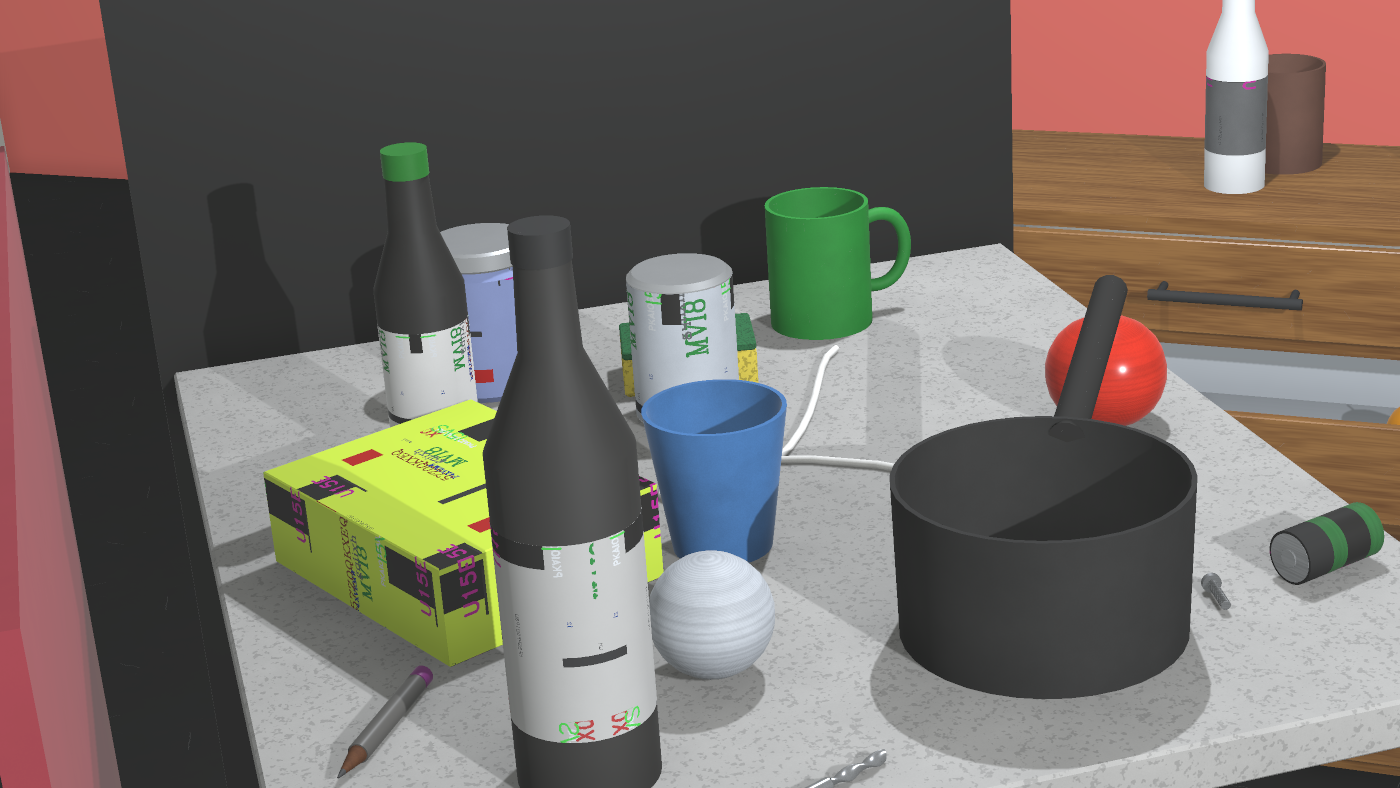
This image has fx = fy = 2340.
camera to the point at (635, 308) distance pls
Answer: 1.61 meters
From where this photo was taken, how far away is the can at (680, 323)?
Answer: 1.59 meters
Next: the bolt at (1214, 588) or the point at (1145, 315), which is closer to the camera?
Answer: the bolt at (1214, 588)
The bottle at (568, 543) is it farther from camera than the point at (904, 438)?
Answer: no
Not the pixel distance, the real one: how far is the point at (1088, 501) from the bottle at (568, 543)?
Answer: 0.39 meters
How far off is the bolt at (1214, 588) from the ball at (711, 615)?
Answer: 0.30 meters
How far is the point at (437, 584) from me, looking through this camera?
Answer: 1.32 meters
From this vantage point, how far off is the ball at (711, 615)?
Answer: 1.27 meters
